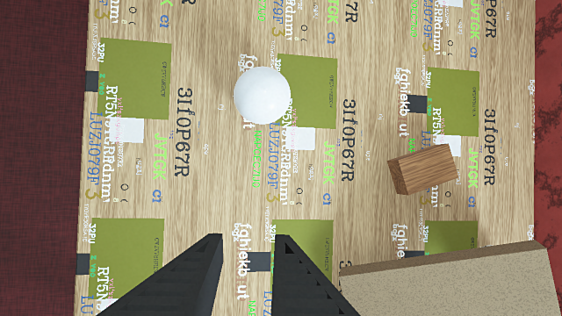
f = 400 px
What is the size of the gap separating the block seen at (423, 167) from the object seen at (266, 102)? around 0.154 m
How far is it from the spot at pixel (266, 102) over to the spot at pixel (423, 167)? around 0.220 m
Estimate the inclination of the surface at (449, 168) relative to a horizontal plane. around 0°
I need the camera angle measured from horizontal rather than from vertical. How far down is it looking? around 79°
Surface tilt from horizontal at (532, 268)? around 26°
